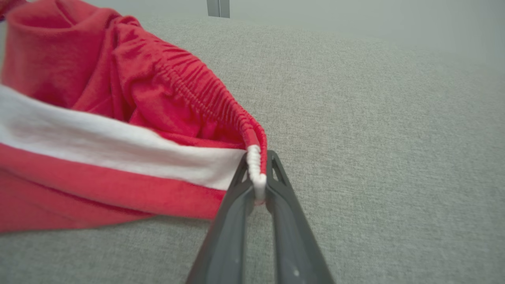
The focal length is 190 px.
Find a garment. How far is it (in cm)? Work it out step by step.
Location: (123, 93)
Edge pixels: (133, 17), (133, 219)
Apparent span = 219 − 17 = 202 px
True span ≈ 12.2 cm
Distance = focal length × true span / apparent span = 190 × 12.2 / 202 = 11.5 cm
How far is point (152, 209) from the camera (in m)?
0.105
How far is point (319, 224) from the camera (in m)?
0.115
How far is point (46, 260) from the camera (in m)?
0.099
